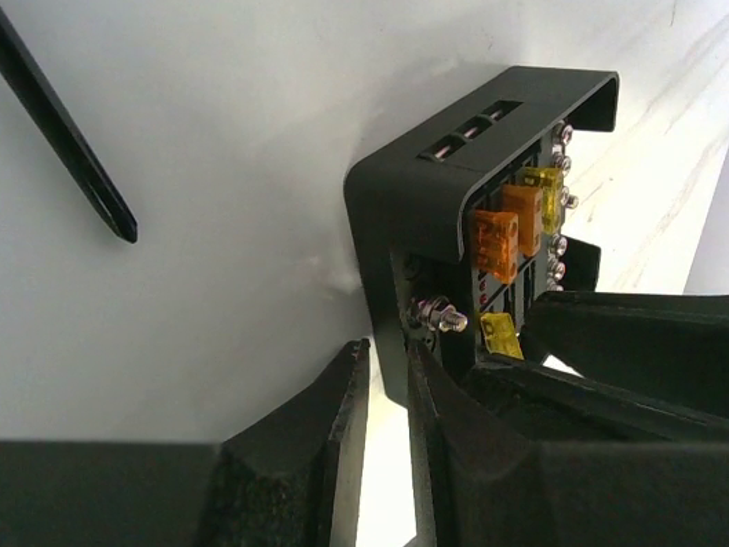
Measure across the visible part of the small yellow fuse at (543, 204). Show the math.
Real size ≈ 1.8 cm
Edge pixels: (543, 167), (543, 229)
Size in pixels = 229 - 167 = 62 px
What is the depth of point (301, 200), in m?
0.12
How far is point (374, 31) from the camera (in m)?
0.12
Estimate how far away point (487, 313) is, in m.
0.15
